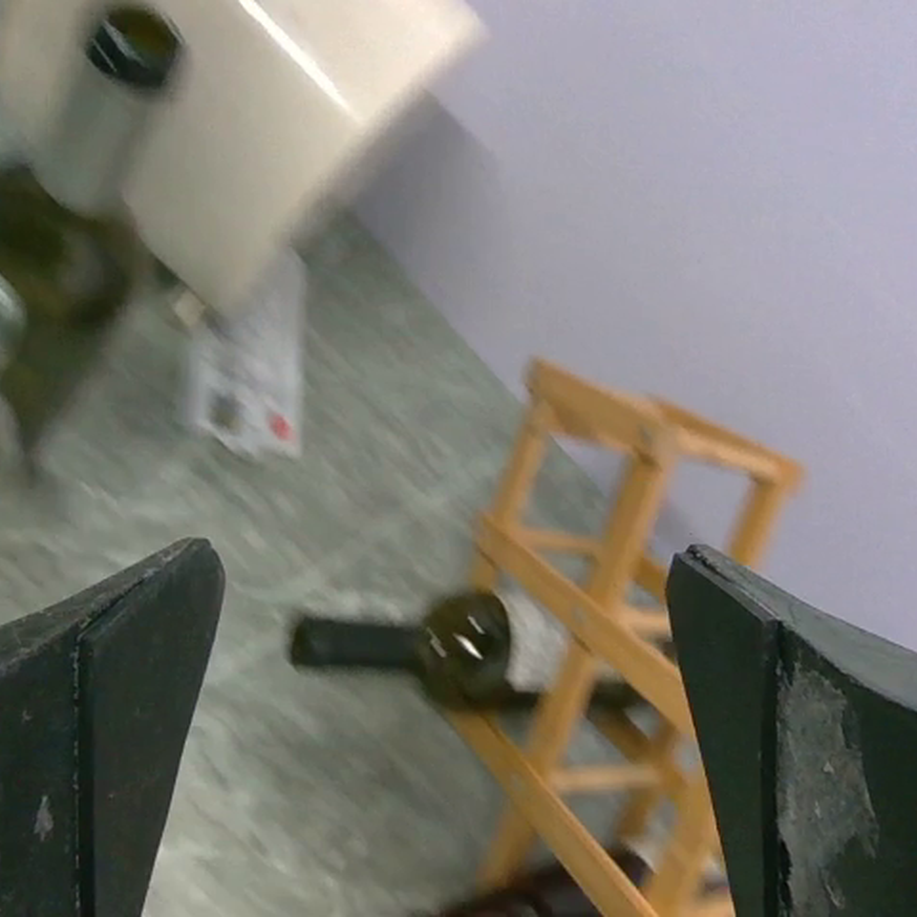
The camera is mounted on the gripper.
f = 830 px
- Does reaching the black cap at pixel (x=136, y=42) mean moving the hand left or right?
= left
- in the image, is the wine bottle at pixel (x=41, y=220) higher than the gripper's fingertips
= Yes.
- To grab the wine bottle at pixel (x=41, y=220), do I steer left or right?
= left
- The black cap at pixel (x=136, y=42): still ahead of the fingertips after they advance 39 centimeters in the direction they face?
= No.
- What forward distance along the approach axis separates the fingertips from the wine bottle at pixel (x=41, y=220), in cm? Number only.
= 16.5
